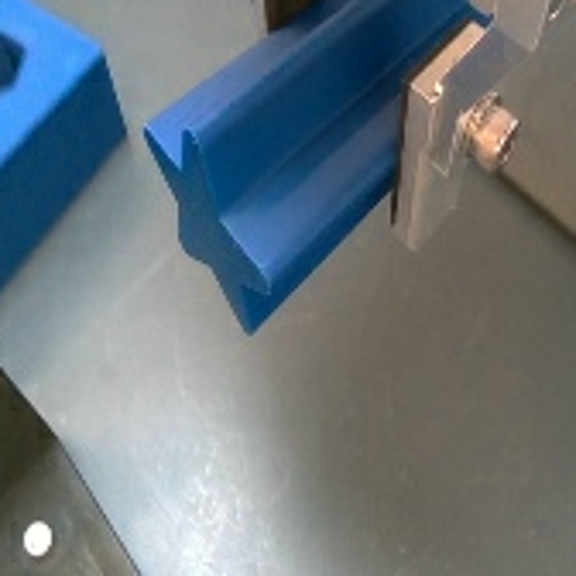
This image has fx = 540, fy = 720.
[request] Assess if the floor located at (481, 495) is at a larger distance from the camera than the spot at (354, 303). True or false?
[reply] false
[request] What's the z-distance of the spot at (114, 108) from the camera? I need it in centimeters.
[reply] 31.7
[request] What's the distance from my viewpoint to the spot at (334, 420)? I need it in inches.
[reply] 10.2
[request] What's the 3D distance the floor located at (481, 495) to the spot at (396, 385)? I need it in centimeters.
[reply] 5.5
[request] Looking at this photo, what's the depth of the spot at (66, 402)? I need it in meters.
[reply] 0.267
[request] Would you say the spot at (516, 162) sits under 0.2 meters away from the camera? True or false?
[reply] false
